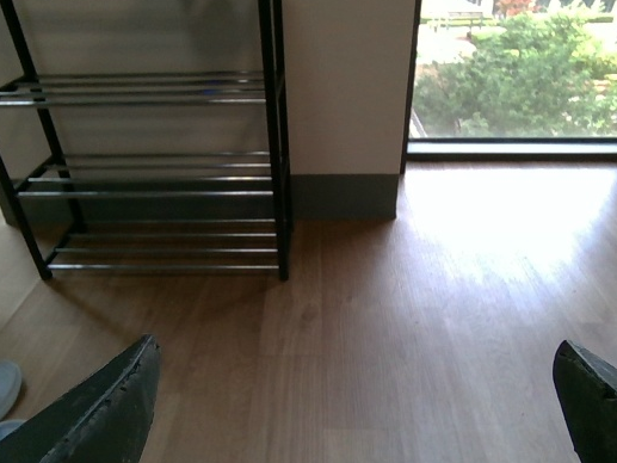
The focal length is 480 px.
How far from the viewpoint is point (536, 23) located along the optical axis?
138.6 centimetres

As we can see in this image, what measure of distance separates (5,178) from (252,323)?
0.532 meters

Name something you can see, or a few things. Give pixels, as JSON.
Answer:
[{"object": "tall glass windows", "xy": [534, 50]}]

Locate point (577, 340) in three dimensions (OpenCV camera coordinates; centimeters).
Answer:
(45.8, 18.6, 79.0)

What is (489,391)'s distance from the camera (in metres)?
0.705

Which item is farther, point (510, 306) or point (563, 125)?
point (563, 125)

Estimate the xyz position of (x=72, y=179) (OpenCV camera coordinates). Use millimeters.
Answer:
(-534, -117, 1085)

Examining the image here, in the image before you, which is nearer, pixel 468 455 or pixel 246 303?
pixel 468 455

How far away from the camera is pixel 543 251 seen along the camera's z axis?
102.5cm

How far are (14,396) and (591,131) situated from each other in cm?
167.4

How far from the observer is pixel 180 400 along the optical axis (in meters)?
0.704

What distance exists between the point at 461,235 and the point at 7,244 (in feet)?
3.366

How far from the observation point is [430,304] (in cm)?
87.3

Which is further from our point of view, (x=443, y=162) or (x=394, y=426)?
(x=443, y=162)

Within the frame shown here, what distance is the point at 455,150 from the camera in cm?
146.2

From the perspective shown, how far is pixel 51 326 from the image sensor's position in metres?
0.838

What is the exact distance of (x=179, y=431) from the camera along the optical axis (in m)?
0.660

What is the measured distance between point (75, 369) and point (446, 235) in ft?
2.607
